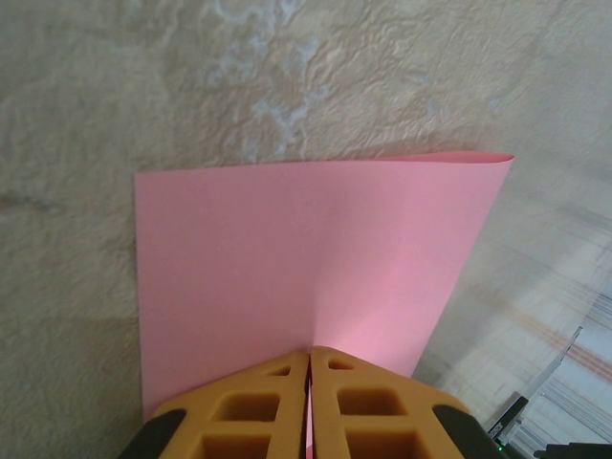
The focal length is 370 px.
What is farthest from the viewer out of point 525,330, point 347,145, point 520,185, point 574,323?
point 574,323

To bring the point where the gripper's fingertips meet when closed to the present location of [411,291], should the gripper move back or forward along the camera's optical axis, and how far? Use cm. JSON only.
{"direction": "forward", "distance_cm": 2.1}

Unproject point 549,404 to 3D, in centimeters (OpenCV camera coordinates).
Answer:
(46.8, 33.4, 69.7)

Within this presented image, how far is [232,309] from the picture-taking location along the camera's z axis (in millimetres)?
70

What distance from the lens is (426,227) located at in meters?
0.100

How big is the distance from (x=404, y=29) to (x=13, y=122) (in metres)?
0.058

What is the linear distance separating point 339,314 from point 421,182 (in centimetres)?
3.8

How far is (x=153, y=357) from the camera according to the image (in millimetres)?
62

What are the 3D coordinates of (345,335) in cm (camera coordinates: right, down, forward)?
(1.2, 3.0, 10.2)

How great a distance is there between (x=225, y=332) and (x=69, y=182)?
0.040m

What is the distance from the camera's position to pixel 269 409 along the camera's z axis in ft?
0.237

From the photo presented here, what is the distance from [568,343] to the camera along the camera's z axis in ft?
1.921

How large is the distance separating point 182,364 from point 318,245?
0.034m

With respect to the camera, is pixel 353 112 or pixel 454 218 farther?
pixel 454 218

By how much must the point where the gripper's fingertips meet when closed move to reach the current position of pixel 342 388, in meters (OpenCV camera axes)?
(0.007, -0.003, -0.023)

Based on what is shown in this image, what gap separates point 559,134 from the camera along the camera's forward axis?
134mm

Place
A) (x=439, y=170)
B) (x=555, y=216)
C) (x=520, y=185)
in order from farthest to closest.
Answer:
(x=555, y=216)
(x=520, y=185)
(x=439, y=170)

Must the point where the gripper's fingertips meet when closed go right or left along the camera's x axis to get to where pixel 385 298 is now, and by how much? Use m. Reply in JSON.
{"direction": "right", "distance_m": 0.023}

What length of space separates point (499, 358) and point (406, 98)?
260mm

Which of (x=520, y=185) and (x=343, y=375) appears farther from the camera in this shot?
(x=520, y=185)

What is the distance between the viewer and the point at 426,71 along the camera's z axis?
72 millimetres

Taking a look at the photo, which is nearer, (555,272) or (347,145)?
(347,145)

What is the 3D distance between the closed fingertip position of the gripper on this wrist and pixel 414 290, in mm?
43

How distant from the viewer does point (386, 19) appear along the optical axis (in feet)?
0.197

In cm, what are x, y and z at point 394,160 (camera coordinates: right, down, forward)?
(1.9, -1.4, 7.7)

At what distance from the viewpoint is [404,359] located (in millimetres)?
140
